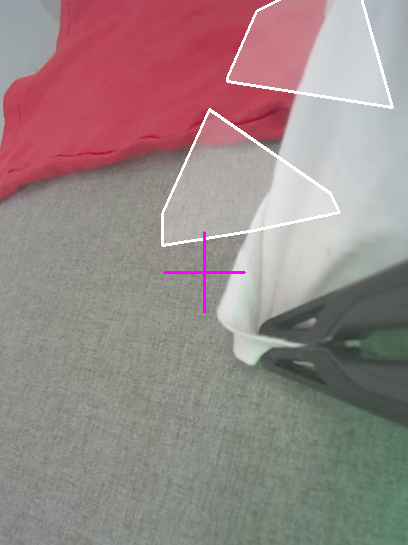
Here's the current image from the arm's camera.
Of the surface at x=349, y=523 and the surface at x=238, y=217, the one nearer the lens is the surface at x=349, y=523.
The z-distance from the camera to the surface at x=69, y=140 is 0.213 m.
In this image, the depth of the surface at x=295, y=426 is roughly 0.092 m.
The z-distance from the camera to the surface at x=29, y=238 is 0.203 m.
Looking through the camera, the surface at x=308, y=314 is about 0.083 m away.
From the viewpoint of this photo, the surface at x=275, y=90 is 0.150 m away.
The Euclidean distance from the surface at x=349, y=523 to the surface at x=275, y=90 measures 0.149 m.
